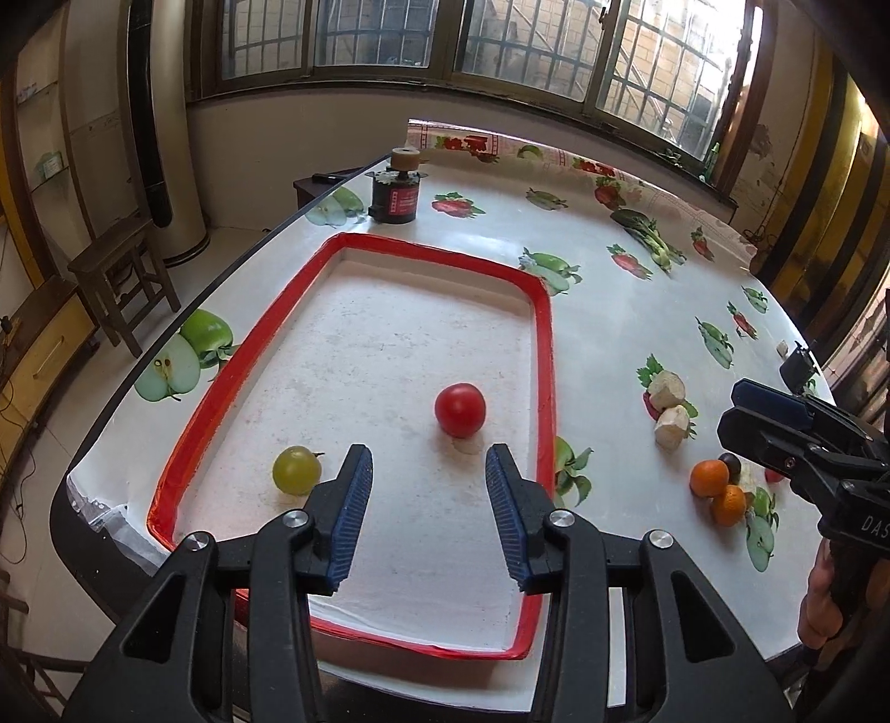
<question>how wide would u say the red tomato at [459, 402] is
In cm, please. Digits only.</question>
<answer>3.1</answer>
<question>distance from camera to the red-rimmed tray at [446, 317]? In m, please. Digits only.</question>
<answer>0.289</answer>
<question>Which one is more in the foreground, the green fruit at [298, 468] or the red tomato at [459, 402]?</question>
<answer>green fruit</answer>
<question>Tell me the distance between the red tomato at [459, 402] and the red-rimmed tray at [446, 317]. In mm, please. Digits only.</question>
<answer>106</answer>
